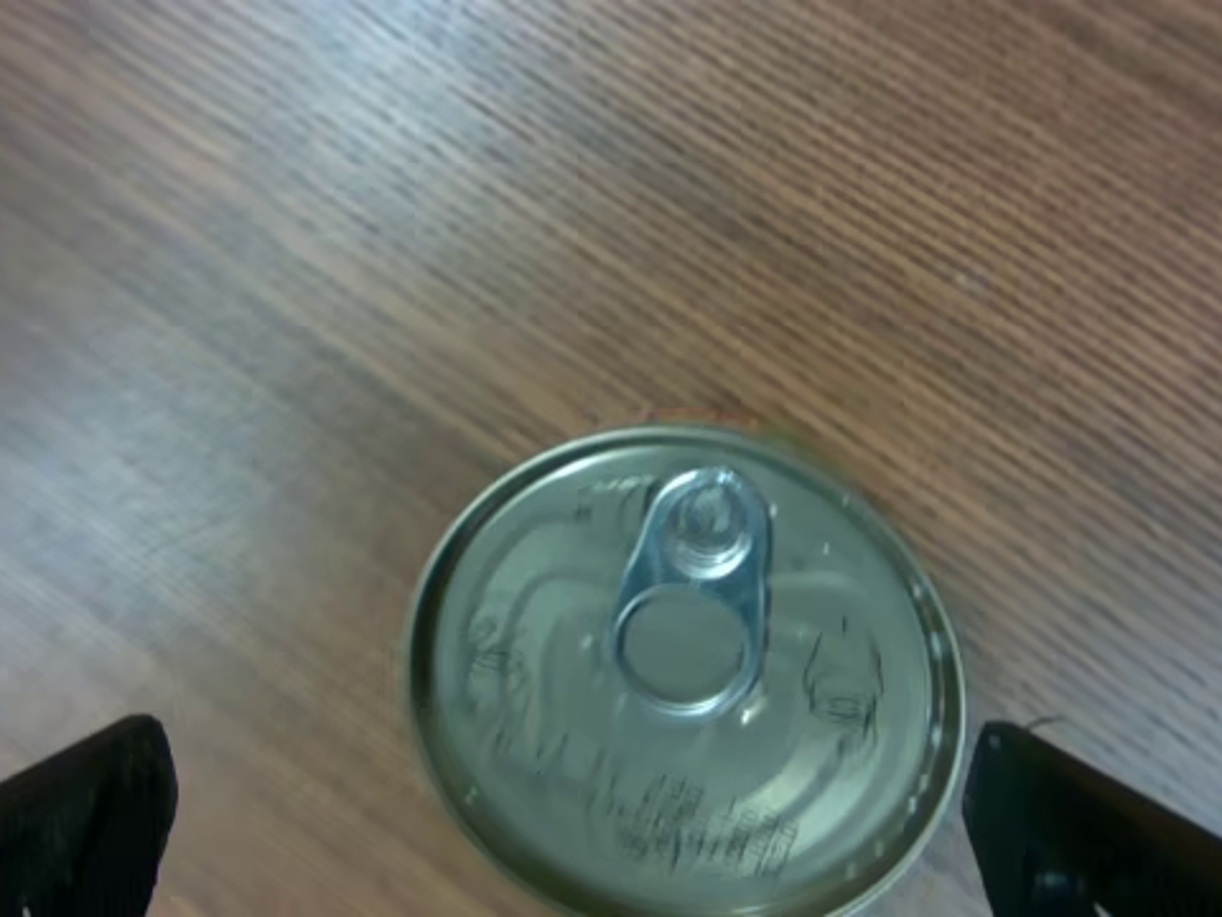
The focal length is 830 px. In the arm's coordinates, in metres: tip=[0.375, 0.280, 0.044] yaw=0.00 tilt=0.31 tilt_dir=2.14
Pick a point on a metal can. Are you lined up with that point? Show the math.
Metal can: pixel (596, 571)
Spot straight below the gripper: (622, 606)
Offset right in the image ≈ -0.002 m
Offset up in the image ≈ 0.012 m
Image right, in the arm's axes = (cos(yaw), sin(yaw)) = (cos(0.00), sin(0.00)) = (1.000, 0.000)
Image up, in the arm's axes = (-sin(yaw), cos(yaw)) = (0.000, 1.000)
Move = offset right * image right + offset up * image up = -0.002 * (1.000, 0.000) + 0.012 * (0.000, 1.000) = (-0.002, 0.012) m
New position = tip + move = (0.375, 0.280) + (-0.002, 0.012) = (0.373, 0.292) m
Length of the move = sqrt((-0.002)^2 + 0.012^2) = 0.012 m
Lined up (within 0.02 m)? 0.012 < 0.02, so yes
